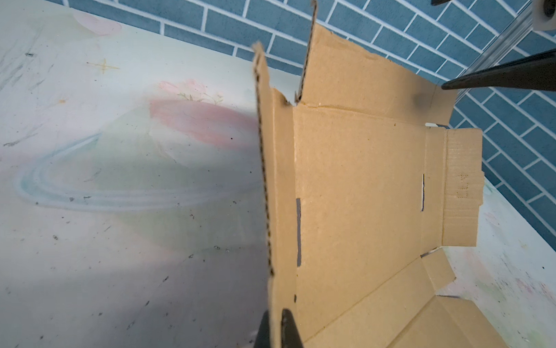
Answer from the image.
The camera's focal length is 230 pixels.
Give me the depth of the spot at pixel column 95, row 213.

The z-distance from the camera to the spot at pixel column 95, row 213 is 171 mm.

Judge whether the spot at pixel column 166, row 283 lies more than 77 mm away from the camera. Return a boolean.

true

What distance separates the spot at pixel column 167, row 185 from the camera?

The scene depth at the spot at pixel column 167, row 185 is 209 mm.

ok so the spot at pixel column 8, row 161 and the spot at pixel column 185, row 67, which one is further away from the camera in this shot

Of the spot at pixel column 8, row 161 and the spot at pixel column 185, row 67, the one with the larger depth is the spot at pixel column 185, row 67.

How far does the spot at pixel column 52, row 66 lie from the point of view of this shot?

The spot at pixel column 52, row 66 sits 245 mm from the camera.

